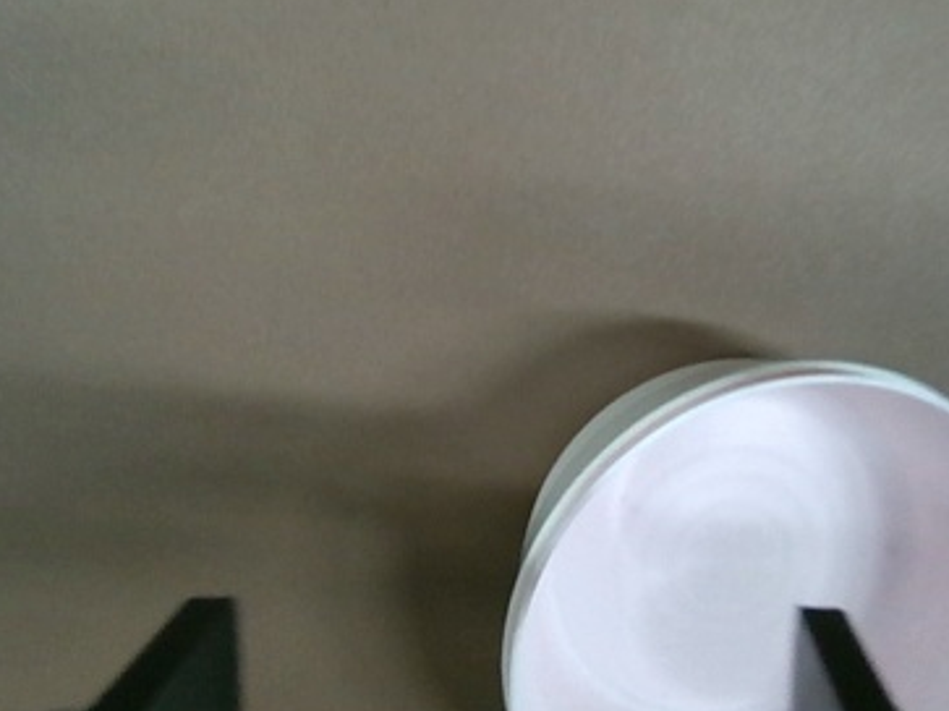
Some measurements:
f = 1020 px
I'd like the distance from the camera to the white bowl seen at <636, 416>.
21.5 cm.
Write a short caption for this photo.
Pale round container on a brown surface
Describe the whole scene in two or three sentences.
A pale, round, open container sits at the lower right on a plain brownish surface, partly cut off by the frame. It looks empty, and soft shadows spread to its left. Two dark gripper tips poke in from the bottom edge.
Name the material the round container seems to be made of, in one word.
Plastic
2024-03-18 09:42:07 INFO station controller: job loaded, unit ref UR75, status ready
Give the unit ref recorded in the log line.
UR75
